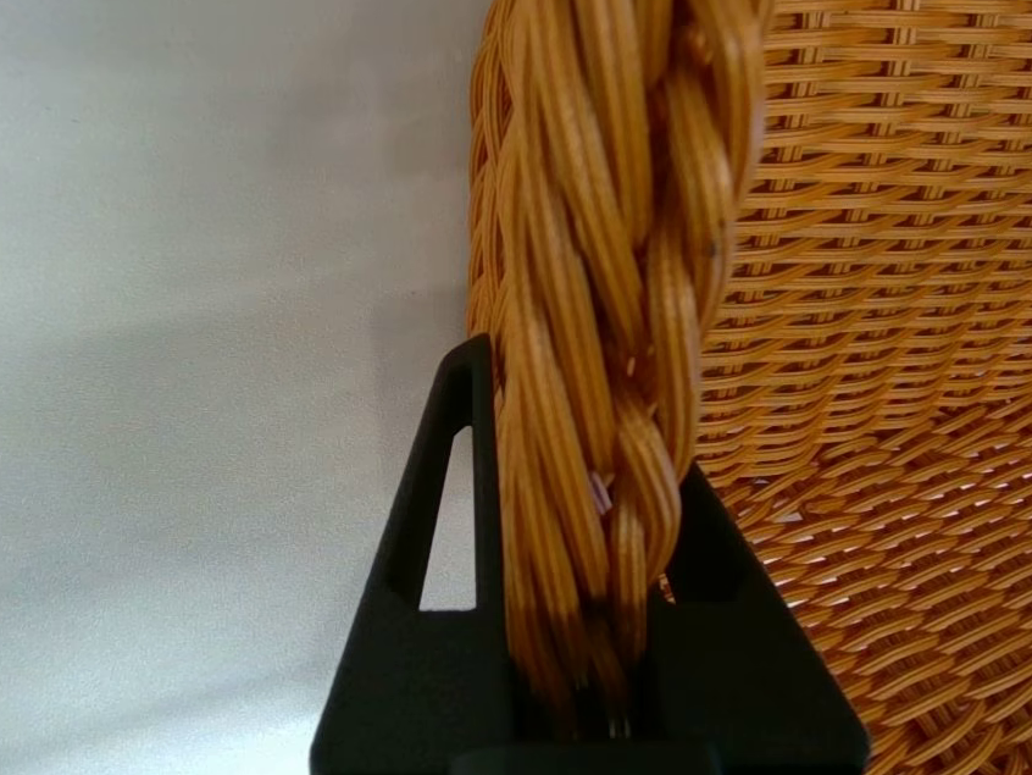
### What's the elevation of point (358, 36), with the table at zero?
Its height is 0.000 m.

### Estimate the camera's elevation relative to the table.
The camera is at 0.125 m.

